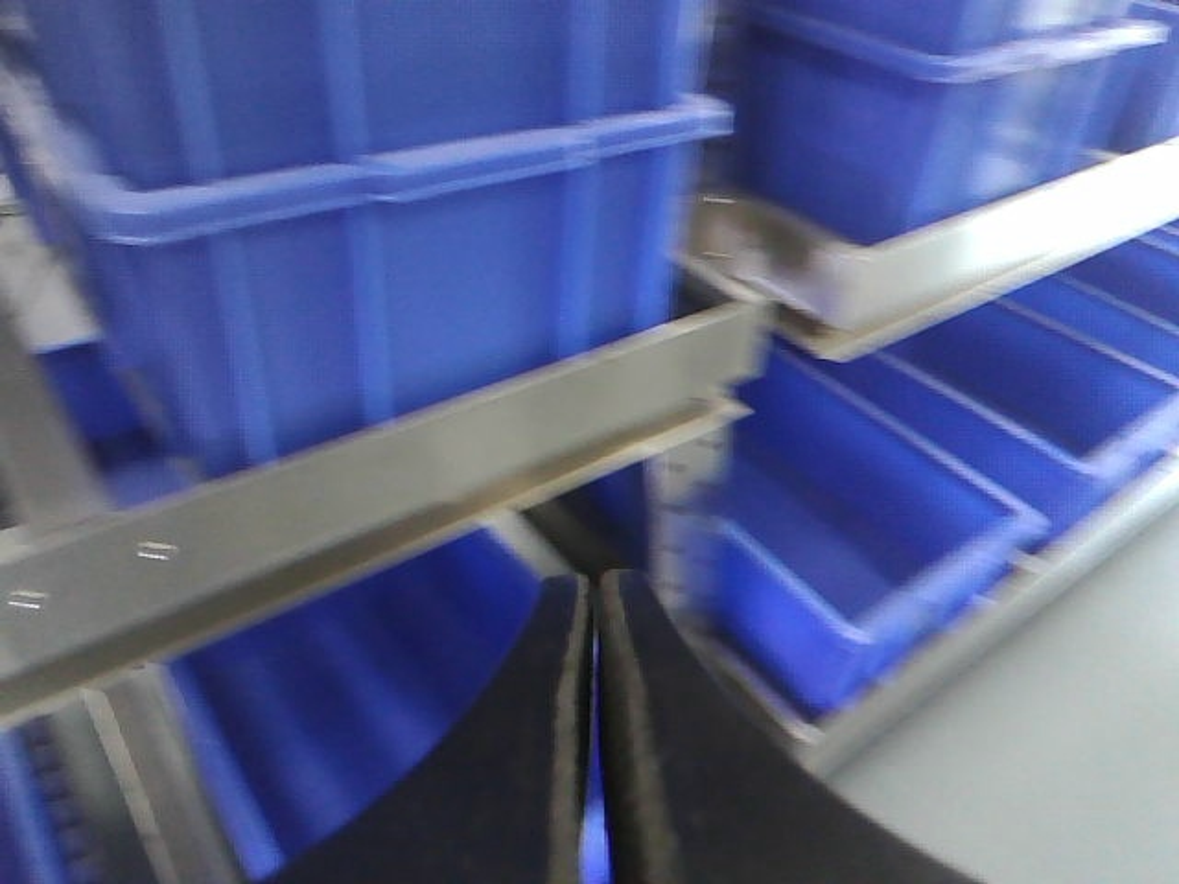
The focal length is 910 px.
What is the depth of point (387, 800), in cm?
7.0
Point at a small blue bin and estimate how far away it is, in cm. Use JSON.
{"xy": [861, 538], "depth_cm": 125.6}
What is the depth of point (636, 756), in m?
0.076
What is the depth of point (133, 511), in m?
0.473
